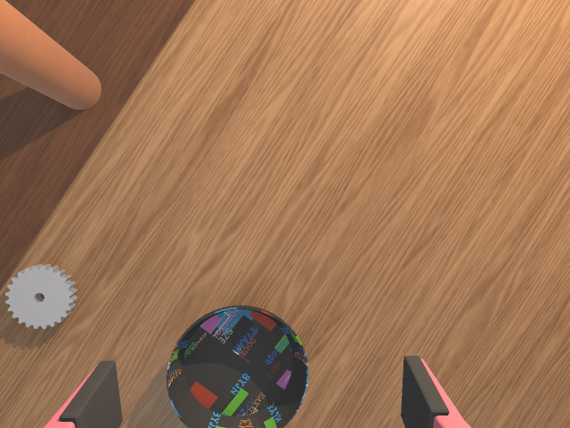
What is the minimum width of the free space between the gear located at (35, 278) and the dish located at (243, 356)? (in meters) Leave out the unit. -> 0.091
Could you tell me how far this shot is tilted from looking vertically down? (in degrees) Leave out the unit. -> 7
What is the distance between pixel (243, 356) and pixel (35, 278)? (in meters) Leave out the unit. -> 0.182
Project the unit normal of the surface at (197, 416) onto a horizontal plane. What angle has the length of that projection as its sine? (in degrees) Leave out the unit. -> 72
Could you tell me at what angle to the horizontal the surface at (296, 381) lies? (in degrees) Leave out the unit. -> 69
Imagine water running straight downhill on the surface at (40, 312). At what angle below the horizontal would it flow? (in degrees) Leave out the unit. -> 0
